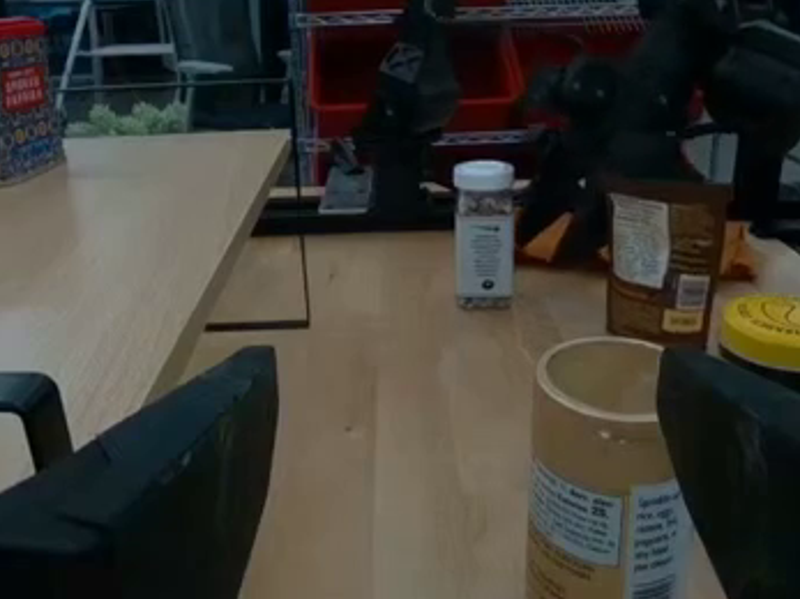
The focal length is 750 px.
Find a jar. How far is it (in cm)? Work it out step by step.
Position in the image: (482, 176)
Opposite edges: (482, 162), (482, 307)
Span in the image = 307 - 162 = 145 px
Physical span ~ 11.3 cm
Distance = focal length * physical span / span in the image = 750 * 11.3 / 145 = 58.4 cm
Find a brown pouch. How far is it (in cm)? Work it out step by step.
Position in the image: (667, 215)
Opposite edges: (611, 262), (717, 265)
Span in the image = sqrt((717 - 611)**2 + (265 - 262)**2) = 106 px
Physical span ~ 5.9 cm
Distance = focal length * physical span / span in the image = 750 * 5.9 / 106 = 41.7 cm
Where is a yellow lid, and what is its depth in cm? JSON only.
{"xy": [785, 335], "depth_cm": 29.1}
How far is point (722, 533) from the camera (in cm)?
9.0
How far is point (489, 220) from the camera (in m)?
0.549
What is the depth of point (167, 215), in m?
0.334
